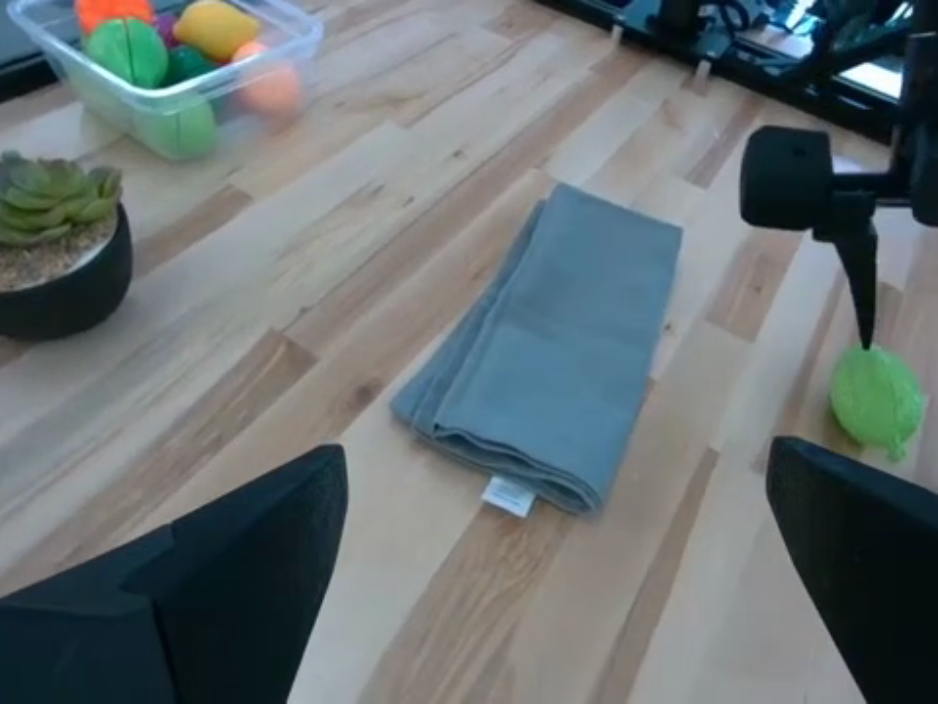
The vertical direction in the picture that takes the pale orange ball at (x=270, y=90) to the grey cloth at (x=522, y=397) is down.
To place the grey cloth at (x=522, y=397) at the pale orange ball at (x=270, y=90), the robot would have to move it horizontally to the left in the image.
